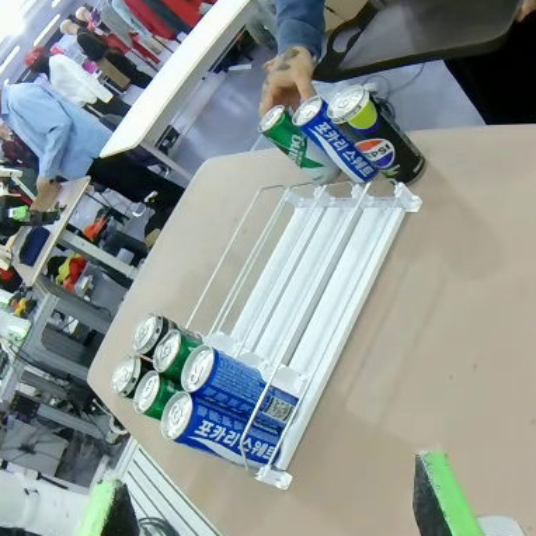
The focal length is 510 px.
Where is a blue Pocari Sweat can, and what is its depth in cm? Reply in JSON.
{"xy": [230, 383], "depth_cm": 50.9}
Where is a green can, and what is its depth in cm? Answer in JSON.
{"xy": [156, 390], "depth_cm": 55.0}
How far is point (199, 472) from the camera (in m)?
0.670
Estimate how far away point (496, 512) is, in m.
0.390
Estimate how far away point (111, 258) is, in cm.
248.6
